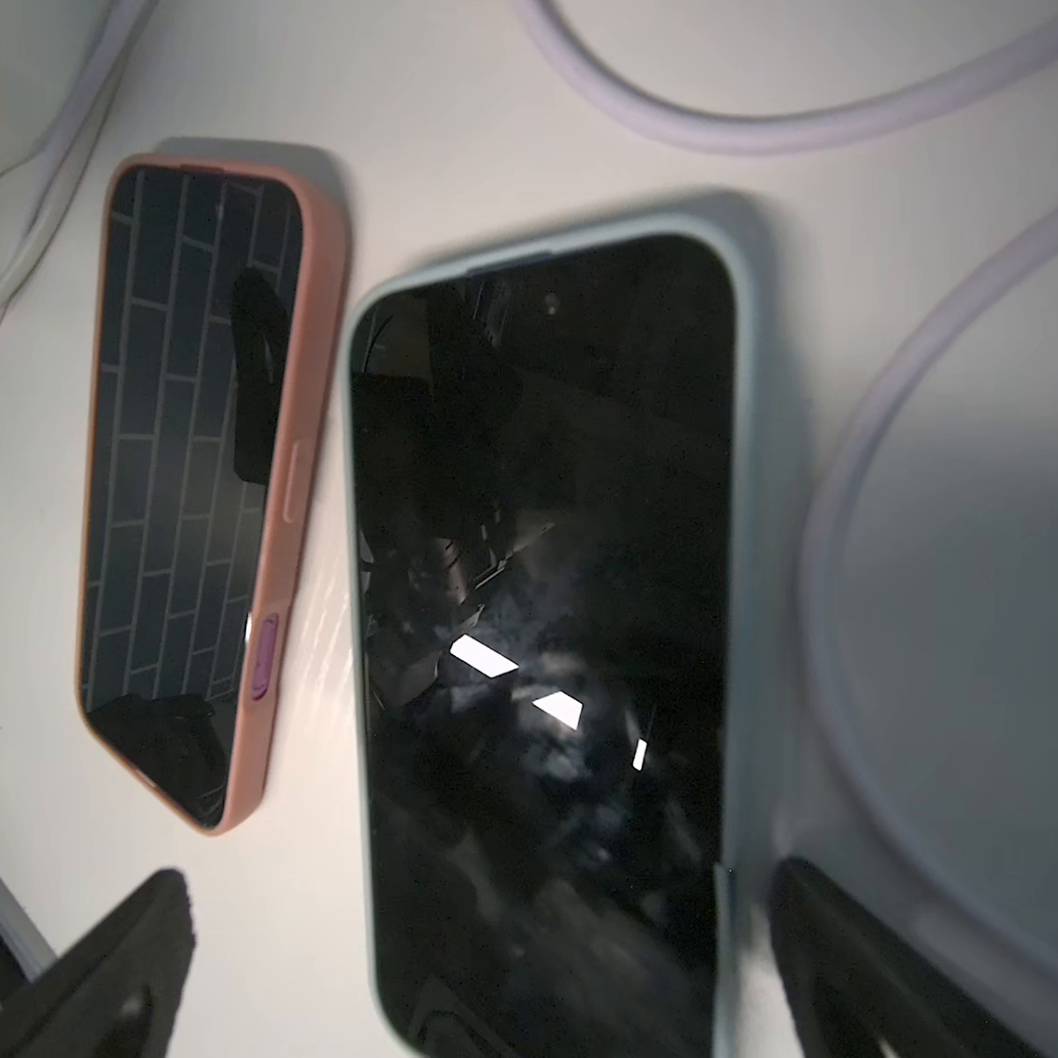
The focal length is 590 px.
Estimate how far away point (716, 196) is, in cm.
8.9
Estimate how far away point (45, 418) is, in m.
0.19
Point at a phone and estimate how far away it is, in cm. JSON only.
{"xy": [224, 236], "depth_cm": 12.5}
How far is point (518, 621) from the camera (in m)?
0.10
